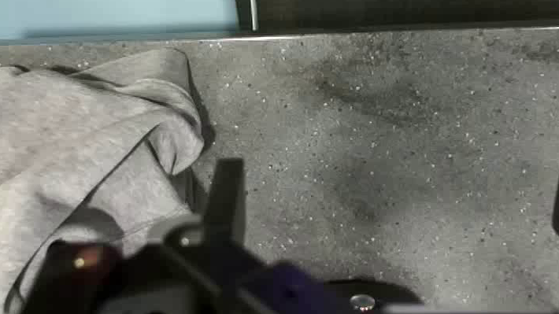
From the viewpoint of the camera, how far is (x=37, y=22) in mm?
831

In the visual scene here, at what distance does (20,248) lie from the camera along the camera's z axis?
0.435 meters

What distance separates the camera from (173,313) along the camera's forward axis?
0.384ft

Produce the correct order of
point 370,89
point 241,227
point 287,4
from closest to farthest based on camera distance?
point 241,227
point 370,89
point 287,4

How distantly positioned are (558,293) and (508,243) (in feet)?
0.273

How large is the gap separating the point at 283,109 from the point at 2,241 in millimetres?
259

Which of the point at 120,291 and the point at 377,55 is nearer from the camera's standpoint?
the point at 120,291

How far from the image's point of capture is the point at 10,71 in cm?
51.0

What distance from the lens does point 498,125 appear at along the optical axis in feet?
1.775

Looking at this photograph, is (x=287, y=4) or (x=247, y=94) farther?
(x=287, y=4)

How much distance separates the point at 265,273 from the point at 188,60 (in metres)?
0.460

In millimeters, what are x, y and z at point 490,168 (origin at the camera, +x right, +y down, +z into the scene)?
(205, 11, 559)

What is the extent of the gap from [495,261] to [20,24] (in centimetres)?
70.9

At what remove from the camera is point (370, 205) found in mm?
582

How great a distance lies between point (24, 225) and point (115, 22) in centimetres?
45.9

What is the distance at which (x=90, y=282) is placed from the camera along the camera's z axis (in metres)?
0.102

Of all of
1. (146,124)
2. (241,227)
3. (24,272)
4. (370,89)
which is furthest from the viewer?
(370,89)

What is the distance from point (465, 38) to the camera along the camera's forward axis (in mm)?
513

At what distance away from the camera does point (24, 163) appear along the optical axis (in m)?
0.478

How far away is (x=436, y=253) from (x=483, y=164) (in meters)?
0.106

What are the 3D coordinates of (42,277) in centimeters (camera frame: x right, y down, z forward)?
(-4.2, 2.1, 10.5)

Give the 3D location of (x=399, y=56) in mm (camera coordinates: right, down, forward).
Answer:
(110, -93, 523)

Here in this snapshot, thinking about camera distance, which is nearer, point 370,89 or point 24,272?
point 24,272
